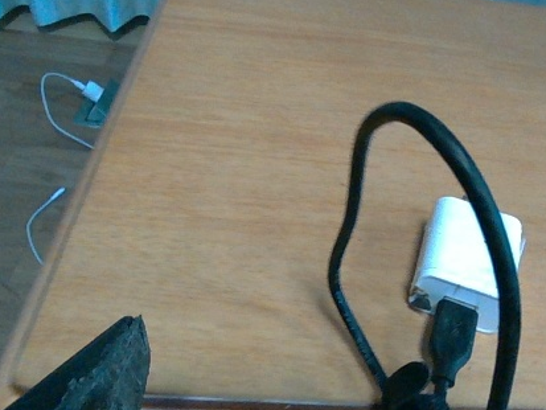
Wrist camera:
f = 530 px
From the viewpoint of this photo, point (255, 283) is 21 centimeters away.
Looking through the camera, point (239, 328) is about 19 centimeters away.
Between point (255, 283) and point (369, 57), the distance is 22 centimeters.
The real-world distance between point (298, 189) and point (239, 328) is approximately 8 centimeters.
The vector from point (507, 160) to point (283, 348) has a length of 18 centimeters.
